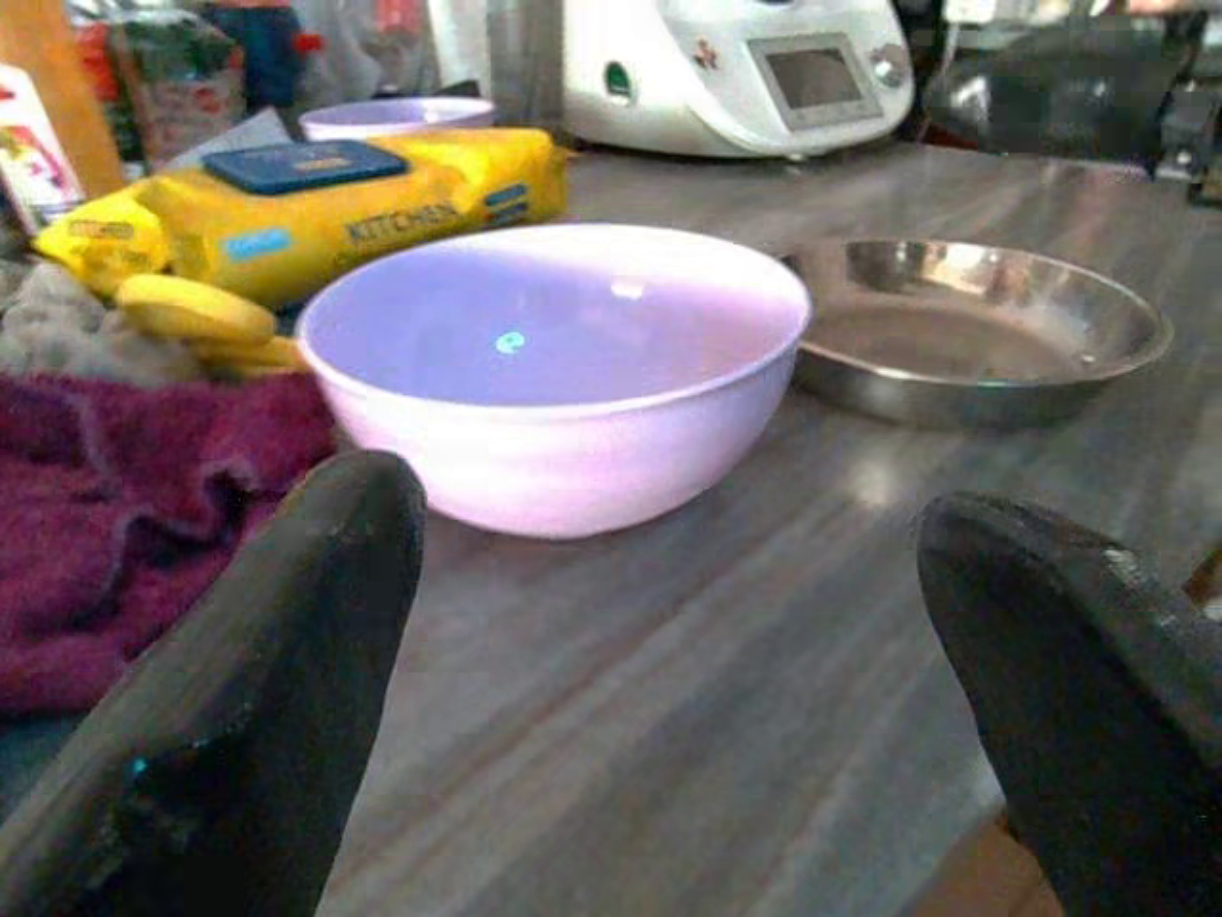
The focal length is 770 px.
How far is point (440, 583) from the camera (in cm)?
20.8
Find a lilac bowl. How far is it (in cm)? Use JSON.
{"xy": [556, 363], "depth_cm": 26.2}
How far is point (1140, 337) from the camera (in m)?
0.27
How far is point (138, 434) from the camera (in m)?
0.21
